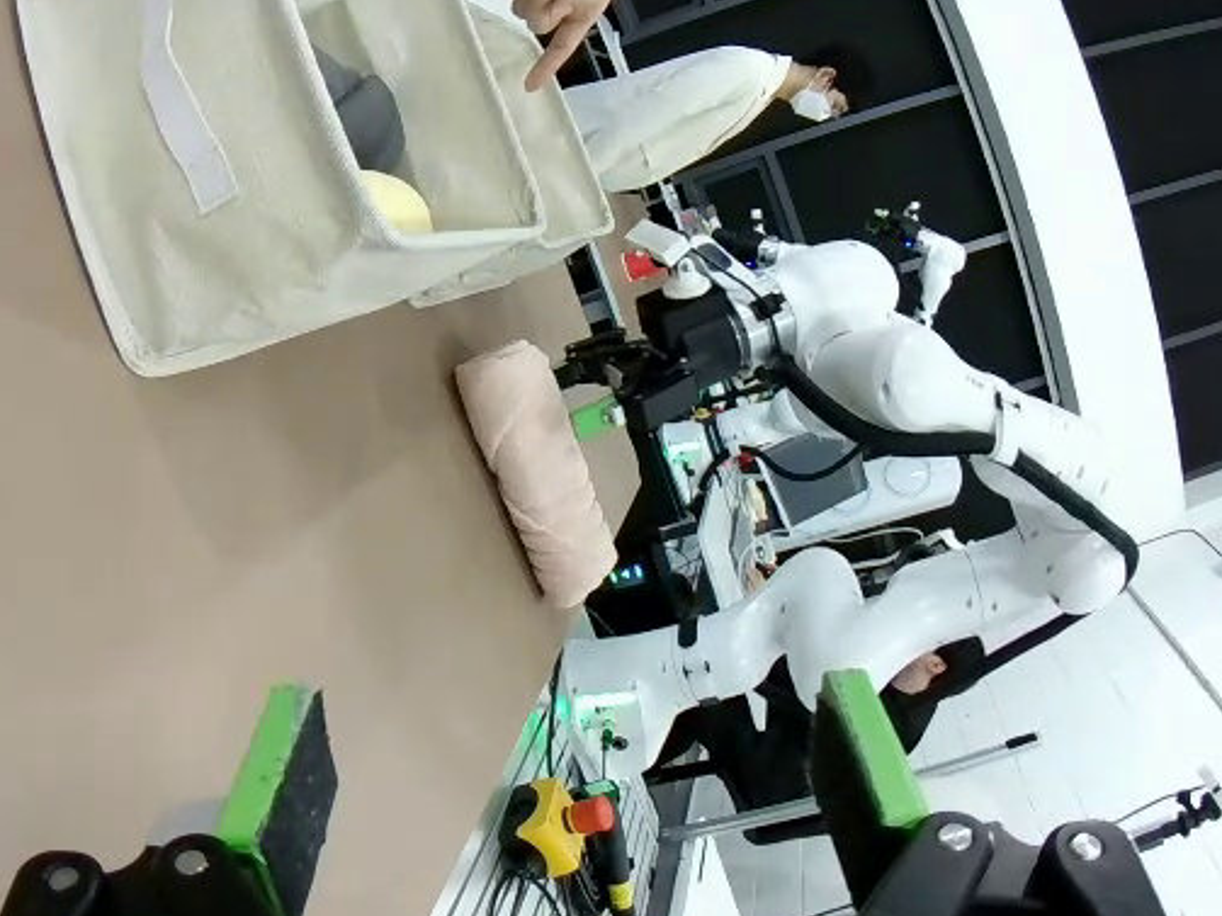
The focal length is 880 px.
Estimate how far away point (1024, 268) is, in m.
3.92
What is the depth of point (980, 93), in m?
3.63
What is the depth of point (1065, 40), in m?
3.34
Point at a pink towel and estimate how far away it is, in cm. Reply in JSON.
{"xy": [540, 470], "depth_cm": 68.8}
